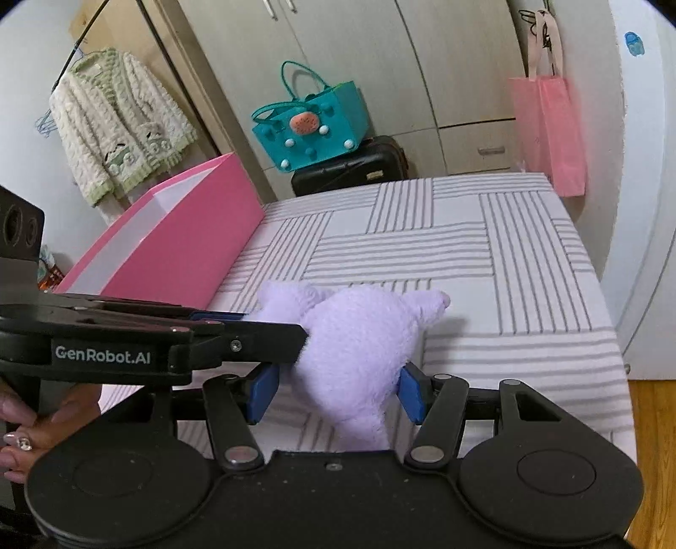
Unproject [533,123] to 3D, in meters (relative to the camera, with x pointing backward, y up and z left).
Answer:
(-0.571, 0.416, -0.491)

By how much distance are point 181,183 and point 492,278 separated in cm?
45.4

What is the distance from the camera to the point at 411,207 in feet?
1.103

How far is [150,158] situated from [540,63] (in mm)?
1333

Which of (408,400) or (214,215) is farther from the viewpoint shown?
(214,215)

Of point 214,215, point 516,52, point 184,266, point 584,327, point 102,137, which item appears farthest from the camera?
point 102,137

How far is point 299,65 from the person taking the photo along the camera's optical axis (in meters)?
0.826

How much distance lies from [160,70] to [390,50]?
98.2 centimetres

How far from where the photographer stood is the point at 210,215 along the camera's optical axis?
1.122 feet

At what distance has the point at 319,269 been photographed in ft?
1.016

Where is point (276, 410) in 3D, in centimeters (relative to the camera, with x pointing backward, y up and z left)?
(-20.8, -8.2, 3.9)

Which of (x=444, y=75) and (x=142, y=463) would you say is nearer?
(x=142, y=463)

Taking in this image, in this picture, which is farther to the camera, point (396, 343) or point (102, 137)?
point (102, 137)

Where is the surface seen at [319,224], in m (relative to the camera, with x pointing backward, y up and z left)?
(-0.377, 0.084, 0.016)

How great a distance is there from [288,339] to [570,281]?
0.702 feet

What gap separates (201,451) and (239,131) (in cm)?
138.7

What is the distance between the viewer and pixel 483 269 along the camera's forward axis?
235 millimetres

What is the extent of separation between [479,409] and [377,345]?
0.054 meters

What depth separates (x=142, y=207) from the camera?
1.467 ft

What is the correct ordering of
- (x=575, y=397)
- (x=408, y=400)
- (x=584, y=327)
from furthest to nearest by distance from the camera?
(x=584, y=327)
(x=575, y=397)
(x=408, y=400)

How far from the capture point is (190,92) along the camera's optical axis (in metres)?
1.067

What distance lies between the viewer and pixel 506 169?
0.941 m

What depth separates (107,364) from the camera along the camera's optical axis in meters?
0.078
